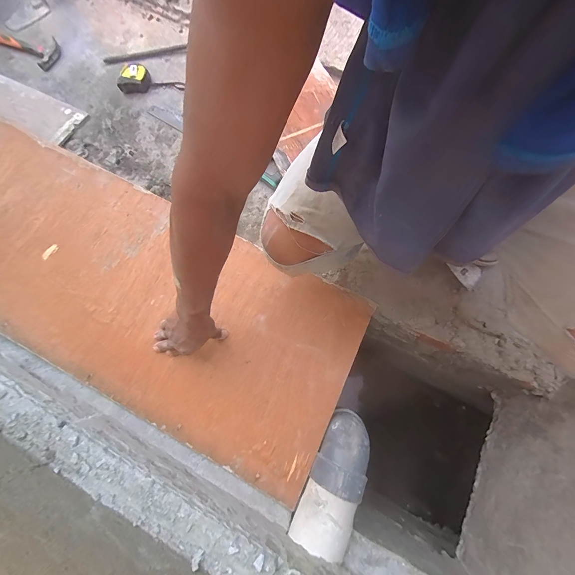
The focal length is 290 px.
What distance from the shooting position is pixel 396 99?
0.639 feet

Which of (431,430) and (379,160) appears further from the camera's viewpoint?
(431,430)

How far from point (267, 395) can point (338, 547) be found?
0.255 meters

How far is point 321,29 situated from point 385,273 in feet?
1.629

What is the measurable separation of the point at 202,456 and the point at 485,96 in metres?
0.625

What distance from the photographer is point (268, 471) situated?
0.515m

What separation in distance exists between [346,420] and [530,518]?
0.340 meters

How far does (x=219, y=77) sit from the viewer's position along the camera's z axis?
209mm

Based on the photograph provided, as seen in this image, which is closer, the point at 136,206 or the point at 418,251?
the point at 418,251

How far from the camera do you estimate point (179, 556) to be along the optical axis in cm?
39.5

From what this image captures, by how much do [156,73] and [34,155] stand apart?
15.70 inches

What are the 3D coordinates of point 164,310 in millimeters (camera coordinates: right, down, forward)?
(-260, 48, 604)

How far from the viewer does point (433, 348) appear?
2.177 ft

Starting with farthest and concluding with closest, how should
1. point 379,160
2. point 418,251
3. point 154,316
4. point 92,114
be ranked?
point 92,114
point 154,316
point 418,251
point 379,160

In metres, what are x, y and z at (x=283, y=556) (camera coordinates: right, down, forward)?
(-0.005, 0.388, 0.413)

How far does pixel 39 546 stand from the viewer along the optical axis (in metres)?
0.308

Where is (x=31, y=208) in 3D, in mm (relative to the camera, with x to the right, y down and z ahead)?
(-578, -178, 645)

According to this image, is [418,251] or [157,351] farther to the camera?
[157,351]

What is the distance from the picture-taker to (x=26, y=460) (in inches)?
16.47

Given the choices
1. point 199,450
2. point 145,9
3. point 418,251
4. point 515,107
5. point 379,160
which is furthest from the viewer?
point 145,9

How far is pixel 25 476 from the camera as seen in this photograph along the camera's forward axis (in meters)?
0.394

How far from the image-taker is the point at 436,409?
3.359 ft

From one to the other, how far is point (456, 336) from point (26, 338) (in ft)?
2.909
